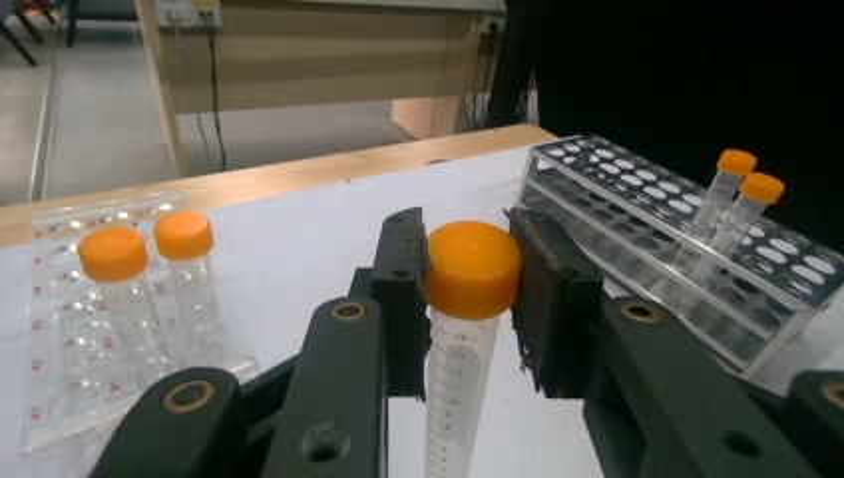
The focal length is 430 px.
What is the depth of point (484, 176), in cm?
51.1
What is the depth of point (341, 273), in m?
0.342
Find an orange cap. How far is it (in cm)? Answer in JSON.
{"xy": [476, 253], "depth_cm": 9.9}
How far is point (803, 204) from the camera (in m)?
0.885
